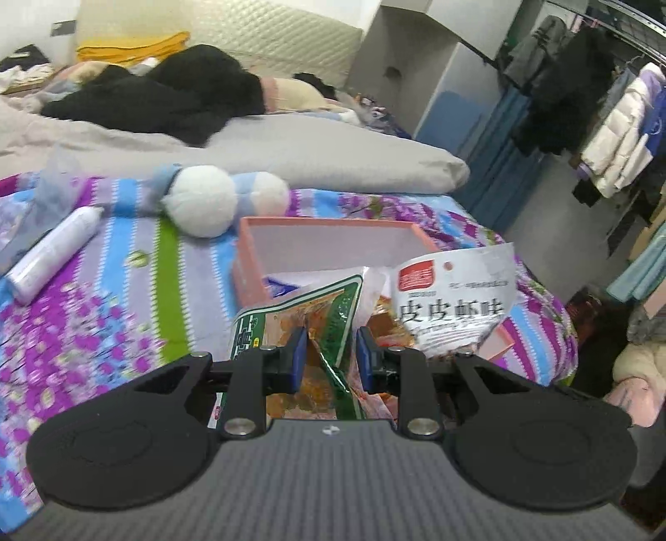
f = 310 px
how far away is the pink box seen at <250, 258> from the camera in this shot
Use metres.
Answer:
0.382m
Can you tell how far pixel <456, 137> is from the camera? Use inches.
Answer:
66.5in
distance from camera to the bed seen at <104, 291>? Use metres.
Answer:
0.366m
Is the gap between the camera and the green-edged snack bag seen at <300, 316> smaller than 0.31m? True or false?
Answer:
True
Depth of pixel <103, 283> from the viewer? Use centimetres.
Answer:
37.4cm
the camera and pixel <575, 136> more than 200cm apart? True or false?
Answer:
False
